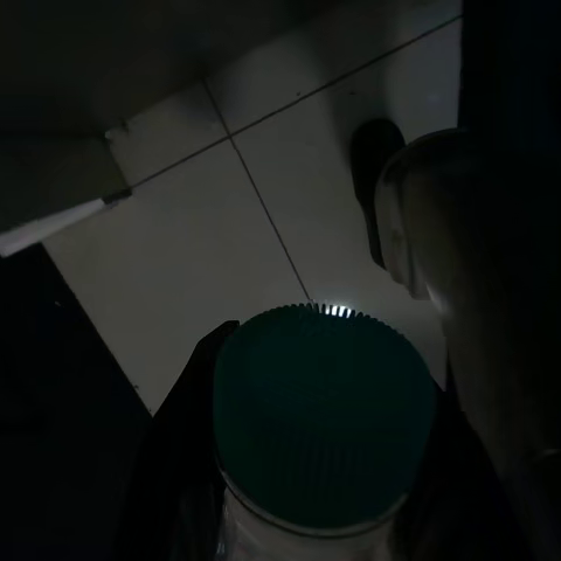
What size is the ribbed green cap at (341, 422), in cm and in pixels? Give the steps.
Physical size ≈ 3.1 cm
Opposite edges: (214, 396), (425, 439)
Size in pixels = √((425 - 214)² + (439 - 396)²) = 215 px
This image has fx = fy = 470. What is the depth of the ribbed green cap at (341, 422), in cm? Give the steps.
Distance = focal length · physical size / size in pixels = 470 · 3.1 / 215 = 6.8 cm
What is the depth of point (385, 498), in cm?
6.2
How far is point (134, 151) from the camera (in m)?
0.613
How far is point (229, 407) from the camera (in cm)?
6.8
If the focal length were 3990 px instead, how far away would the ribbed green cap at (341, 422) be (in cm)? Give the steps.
Distance = focal length · physical size / size in pixels = 3990 · 3.1 / 215 = 57.5 cm
